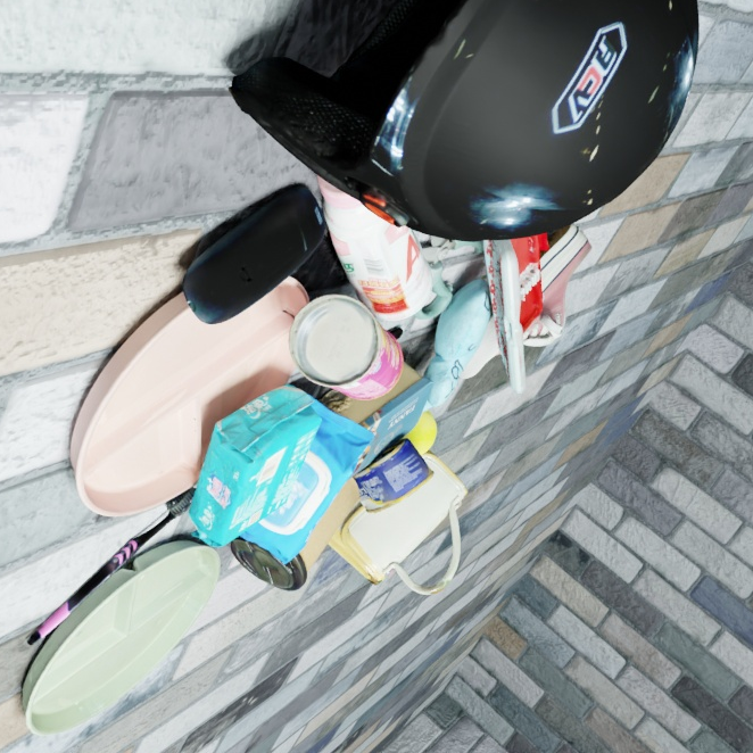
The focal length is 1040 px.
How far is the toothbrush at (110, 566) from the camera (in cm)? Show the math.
Opposite edges: (32, 644), (194, 489)
Actual size parallel to the image plane ~ 19.2 cm
Size in pixels = sqrt((194 - 32)**2 + (644 - 489)**2) = 224 px
Distance from the camera = focal length * actual size / size in pixels = 1040 * 19.2 / 224 = 89.1 cm
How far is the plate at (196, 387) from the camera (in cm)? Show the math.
Opposite edges: (291, 278), (85, 505)
Actual size parallel to the image plane ~ 23.3 cm
Size in pixels = sqrt((291 - 85)**2 + (505 - 278)**2) = 307 px
Distance from the camera = focal length * actual size / size in pixels = 1040 * 23.3 / 307 = 78.9 cm
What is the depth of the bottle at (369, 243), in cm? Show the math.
Opposite edges: (318, 177), (392, 325)
Actual size parallel to the image plane ~ 13.1 cm
Size in pixels = sqrt((392 - 318)**2 + (325 - 177)**2) = 165 px
Distance from the camera = focal length * actual size / size in pixels = 1040 * 13.1 / 165 = 82.6 cm
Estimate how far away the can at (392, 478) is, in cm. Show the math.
Opposite edges: (361, 500), (422, 454)
Actual size parallel to the image plane ~ 8.4 cm
Size in pixels = sqrt((422 - 361)**2 + (500 - 454)**2) = 76 px
Distance from the camera = focal length * actual size / size in pixels = 1040 * 8.4 / 76 = 114.9 cm
